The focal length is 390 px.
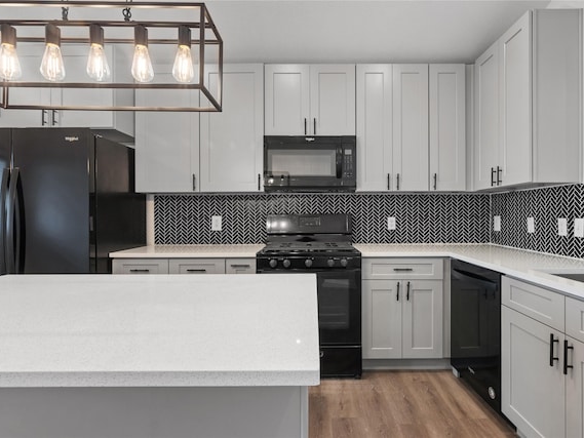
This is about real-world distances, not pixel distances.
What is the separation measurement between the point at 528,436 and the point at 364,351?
1.19 meters

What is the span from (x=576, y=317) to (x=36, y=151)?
3082 mm

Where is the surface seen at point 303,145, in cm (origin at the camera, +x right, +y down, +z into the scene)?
(9, -58, 309)

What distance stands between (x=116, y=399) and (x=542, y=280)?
1.71m

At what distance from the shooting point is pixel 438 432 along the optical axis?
209 centimetres

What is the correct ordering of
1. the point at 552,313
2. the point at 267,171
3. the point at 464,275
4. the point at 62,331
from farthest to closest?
the point at 267,171 → the point at 464,275 → the point at 552,313 → the point at 62,331

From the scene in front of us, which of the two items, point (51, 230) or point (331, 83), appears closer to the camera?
point (51, 230)

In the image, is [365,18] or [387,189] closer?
[365,18]

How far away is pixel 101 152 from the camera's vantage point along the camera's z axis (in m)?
2.75

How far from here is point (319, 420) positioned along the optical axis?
2260 mm

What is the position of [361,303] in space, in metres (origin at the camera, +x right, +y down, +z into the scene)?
(0.51, 0.62, 2.87)

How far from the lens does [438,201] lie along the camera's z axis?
11.2ft

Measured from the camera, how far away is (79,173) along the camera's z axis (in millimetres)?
2590

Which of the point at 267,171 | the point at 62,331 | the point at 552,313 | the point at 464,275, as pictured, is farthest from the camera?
the point at 267,171

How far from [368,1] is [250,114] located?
4.05 ft

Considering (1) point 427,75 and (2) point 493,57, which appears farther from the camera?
(1) point 427,75

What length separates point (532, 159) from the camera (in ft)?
7.19

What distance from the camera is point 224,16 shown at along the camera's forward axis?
8.12ft

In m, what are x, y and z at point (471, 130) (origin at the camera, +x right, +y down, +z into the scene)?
(1.43, -0.70, 3.09)

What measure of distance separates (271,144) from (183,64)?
175 centimetres

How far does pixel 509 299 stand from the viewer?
2018mm

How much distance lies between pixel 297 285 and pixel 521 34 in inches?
79.0

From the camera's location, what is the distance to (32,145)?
260cm
